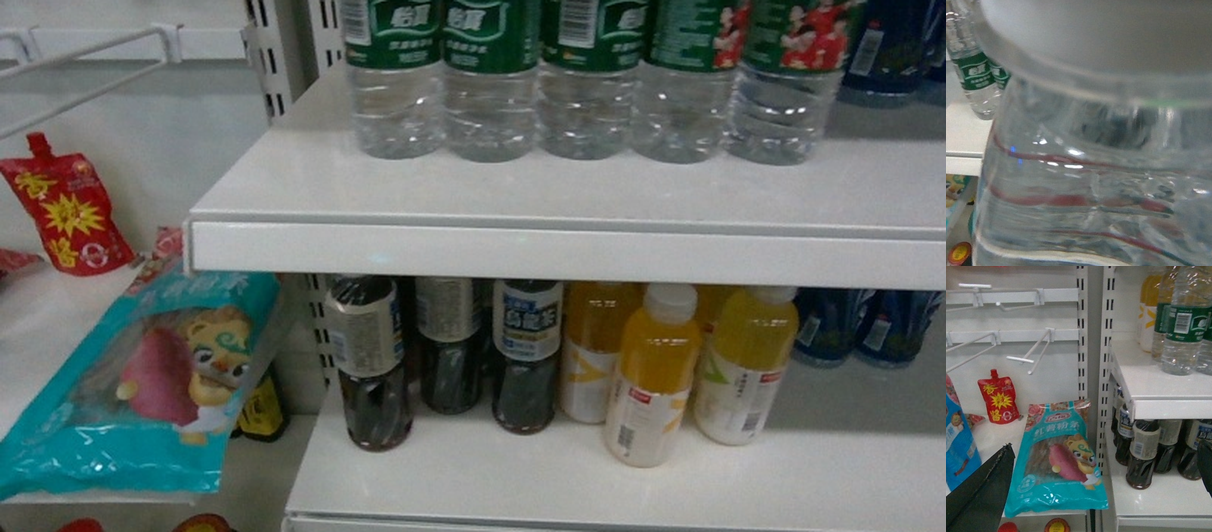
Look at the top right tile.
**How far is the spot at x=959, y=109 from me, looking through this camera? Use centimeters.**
Somewhere near 56.7 centimeters.

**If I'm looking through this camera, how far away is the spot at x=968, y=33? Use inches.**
Roughly 16.9 inches from the viewpoint.

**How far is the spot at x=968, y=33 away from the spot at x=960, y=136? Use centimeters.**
Best guess: 16.6 centimeters.

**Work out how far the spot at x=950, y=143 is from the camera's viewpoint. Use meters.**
Roughly 0.486 meters.

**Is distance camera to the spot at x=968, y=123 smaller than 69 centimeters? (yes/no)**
yes

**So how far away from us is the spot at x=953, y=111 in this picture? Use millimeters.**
Close to 563 millimeters.

